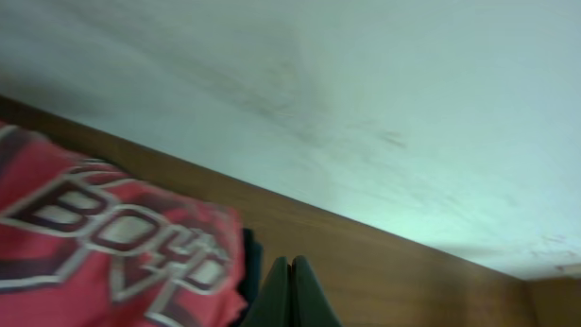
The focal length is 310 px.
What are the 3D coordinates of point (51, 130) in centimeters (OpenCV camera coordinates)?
(-20.1, -2.7, 25.8)

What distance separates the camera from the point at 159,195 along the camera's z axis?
0.140 m

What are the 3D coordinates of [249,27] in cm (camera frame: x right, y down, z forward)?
(-2.4, -8.2, 18.5)

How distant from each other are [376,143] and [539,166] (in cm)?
19.8

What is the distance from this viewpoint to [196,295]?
140 millimetres

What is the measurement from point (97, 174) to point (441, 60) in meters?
0.210

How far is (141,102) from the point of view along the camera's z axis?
249mm

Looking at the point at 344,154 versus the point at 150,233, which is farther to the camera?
the point at 344,154

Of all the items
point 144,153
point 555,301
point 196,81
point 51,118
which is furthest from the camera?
point 555,301

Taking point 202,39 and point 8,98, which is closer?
point 202,39

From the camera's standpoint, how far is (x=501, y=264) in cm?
78.3

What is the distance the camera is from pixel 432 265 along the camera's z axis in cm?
61.6

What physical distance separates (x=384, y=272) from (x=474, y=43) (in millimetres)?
398

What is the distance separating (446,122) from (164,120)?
0.246 meters

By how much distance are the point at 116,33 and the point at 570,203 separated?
1.875 feet

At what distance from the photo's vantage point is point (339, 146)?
0.301 metres

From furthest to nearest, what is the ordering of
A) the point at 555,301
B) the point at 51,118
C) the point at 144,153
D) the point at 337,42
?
the point at 555,301 > the point at 144,153 > the point at 51,118 > the point at 337,42

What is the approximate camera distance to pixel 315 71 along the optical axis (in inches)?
8.46

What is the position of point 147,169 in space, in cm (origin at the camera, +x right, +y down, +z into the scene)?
(-13.9, 0.6, 30.1)

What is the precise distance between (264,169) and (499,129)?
23.4 centimetres

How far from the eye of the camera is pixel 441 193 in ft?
1.302

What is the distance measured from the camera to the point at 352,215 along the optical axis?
47.7cm
